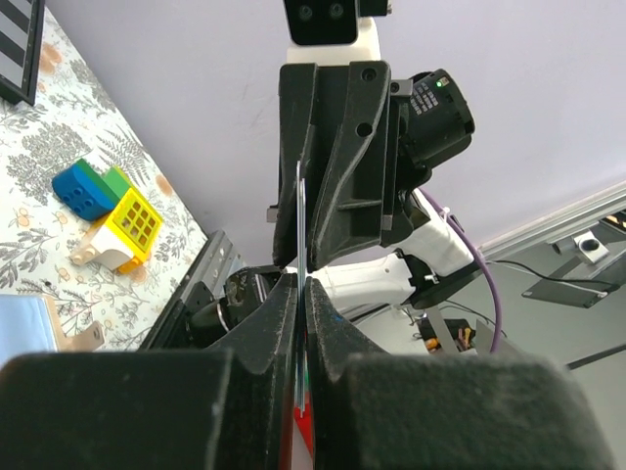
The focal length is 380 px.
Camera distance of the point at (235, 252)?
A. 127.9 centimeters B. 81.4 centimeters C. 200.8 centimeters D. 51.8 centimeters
B
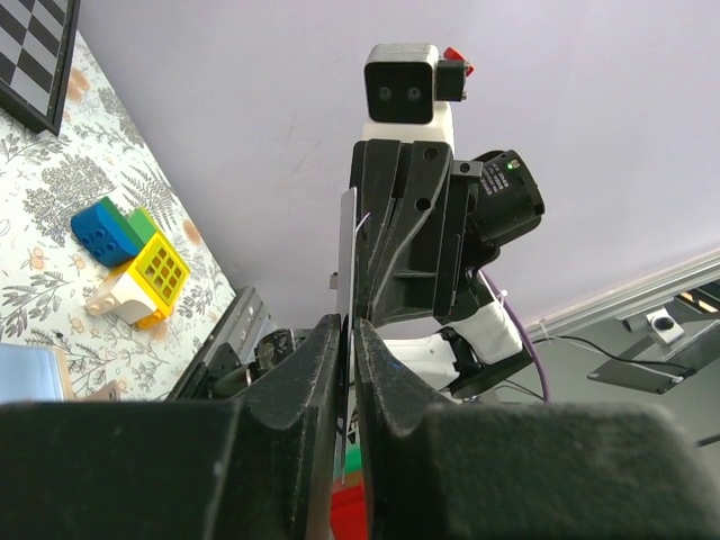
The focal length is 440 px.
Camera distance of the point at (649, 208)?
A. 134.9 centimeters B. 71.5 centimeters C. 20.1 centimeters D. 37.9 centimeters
B
